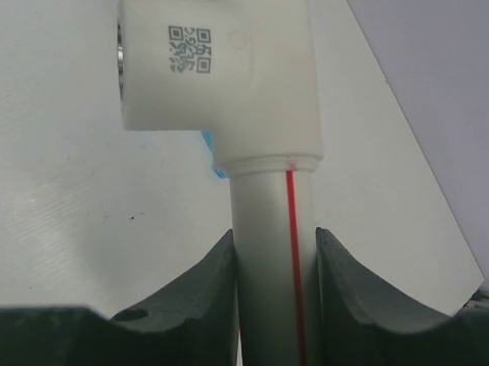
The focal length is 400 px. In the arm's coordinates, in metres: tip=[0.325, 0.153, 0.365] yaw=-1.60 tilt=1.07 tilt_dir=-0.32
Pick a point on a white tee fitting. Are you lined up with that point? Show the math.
White tee fitting: at (219, 62)
Spot straight below the gripper: (141, 237)
Error right in the picture: about -0.039 m, ignoring height (the point only appears right of the landing spot because of the viewpoint)
Error up in the picture: about 0.042 m
Picture right, in the arm's axes = (cos(yaw), sin(yaw)) = (cos(-1.60), sin(-1.60)) = (-0.029, -1.000)
Picture up, in the arm's axes = (-sin(yaw), cos(yaw)) = (1.000, -0.029)
Move = error right * picture right + error up * picture up = -0.039 * (-0.029, -1.000) + 0.042 * (1.000, -0.029) = (0.043, 0.038) m
Goal = tip + move = (0.325, 0.153) + (0.043, 0.038) = (0.368, 0.191) m
Length of the move = sqrt(0.043^2 + 0.038^2) = 0.057 m
Lined up (within 0.02 m)? 0.057 >= 0.02, so no
